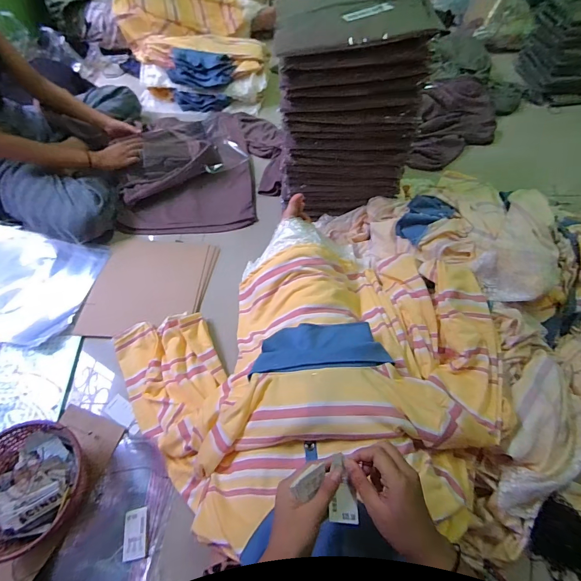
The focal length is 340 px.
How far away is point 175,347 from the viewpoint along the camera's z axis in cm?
70.8

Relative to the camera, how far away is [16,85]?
96.8 cm

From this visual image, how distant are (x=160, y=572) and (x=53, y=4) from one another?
1912 mm

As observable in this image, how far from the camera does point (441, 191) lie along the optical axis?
833mm

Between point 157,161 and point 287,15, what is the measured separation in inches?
20.93

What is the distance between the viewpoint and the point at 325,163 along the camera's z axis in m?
0.789

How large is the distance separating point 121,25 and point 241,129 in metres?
0.785

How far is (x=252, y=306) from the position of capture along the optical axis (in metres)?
0.748

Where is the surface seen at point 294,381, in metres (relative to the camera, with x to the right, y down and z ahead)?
(0.006, 0.146, 0.549)

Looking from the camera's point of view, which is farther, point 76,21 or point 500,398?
point 76,21

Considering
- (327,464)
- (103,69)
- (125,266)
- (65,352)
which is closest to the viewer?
(327,464)

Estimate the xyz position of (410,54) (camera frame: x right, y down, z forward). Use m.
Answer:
(0.210, -0.412, 0.601)

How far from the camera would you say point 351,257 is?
0.804m

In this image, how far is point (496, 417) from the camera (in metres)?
0.556

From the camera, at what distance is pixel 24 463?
1.862 feet

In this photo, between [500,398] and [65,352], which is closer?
[500,398]

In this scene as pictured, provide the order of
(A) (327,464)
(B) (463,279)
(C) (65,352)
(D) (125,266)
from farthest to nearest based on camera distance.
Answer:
1. (D) (125,266)
2. (C) (65,352)
3. (B) (463,279)
4. (A) (327,464)

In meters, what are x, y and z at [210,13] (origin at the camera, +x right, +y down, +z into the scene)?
(-0.332, -1.156, 1.435)

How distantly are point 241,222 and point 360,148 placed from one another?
1.200ft

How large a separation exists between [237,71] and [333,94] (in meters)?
0.675

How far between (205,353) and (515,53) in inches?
63.17

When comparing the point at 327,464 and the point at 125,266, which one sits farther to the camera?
the point at 125,266

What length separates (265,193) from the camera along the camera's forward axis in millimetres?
1005
